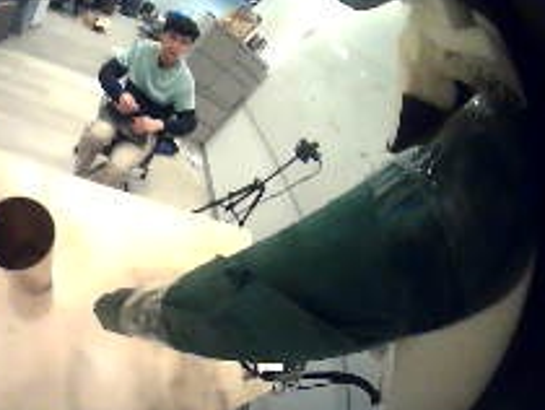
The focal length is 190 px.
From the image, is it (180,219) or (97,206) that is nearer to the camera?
(97,206)

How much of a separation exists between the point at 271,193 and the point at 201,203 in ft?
2.406

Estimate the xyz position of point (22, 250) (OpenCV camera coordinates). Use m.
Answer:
(-0.419, 0.096, 0.140)

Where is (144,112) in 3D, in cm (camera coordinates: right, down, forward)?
(-72.6, -57.9, 91.6)

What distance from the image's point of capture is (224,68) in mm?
1751

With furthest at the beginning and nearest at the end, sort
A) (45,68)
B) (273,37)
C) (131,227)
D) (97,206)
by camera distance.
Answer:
(273,37)
(45,68)
(131,227)
(97,206)

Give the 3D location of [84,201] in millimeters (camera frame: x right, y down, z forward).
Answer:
(-523, -7, 375)

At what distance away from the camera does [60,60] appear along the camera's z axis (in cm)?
98.0

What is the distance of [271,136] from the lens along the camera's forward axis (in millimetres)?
1760

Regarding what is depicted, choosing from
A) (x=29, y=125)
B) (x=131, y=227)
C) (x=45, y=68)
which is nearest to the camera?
(x=131, y=227)

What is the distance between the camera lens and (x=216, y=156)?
2140 mm

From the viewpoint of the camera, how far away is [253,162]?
1.817m

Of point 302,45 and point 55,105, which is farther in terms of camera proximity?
point 302,45

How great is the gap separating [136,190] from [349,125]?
5.441 ft

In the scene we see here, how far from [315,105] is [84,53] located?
3208 millimetres

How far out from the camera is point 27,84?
1.846 feet

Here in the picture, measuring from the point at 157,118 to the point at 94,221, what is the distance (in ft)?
2.905

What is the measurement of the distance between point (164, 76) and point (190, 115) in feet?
0.904

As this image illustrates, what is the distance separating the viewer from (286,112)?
172.9 centimetres

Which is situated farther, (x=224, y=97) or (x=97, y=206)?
(x=224, y=97)

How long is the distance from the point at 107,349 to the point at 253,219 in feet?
4.574

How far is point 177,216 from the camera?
690mm

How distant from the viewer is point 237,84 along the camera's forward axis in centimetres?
194.6
